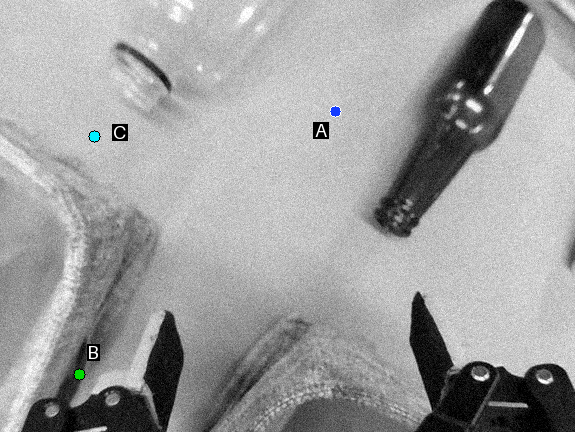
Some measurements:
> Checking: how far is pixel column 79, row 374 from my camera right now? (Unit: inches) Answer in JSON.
{"answer_in": 7.9}
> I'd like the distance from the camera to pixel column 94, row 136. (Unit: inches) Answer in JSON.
{"answer_in": 9.7}
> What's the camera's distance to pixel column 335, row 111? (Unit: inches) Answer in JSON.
{"answer_in": 10.6}
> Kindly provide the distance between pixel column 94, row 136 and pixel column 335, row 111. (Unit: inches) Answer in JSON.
{"answer_in": 6.1}
